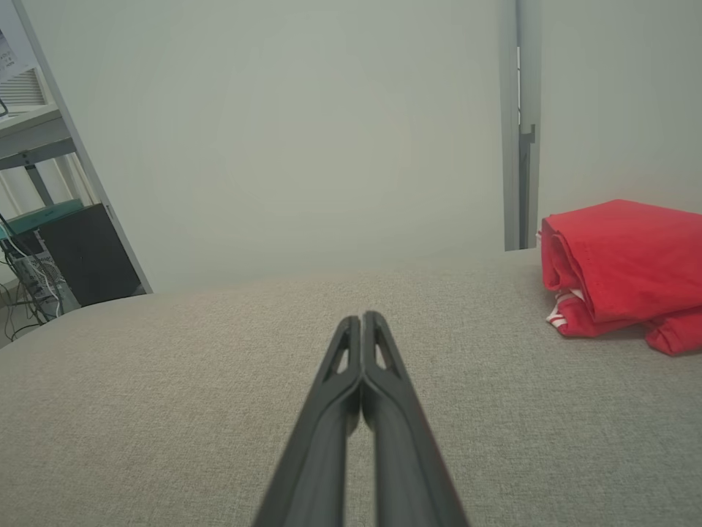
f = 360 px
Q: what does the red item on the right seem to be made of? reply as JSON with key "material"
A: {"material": "fabric"}
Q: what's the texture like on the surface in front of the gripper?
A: It has a fine, speckled woven texture in a greyish beige.
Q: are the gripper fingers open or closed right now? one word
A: Closed
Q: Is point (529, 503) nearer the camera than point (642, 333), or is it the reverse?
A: point (529, 503)
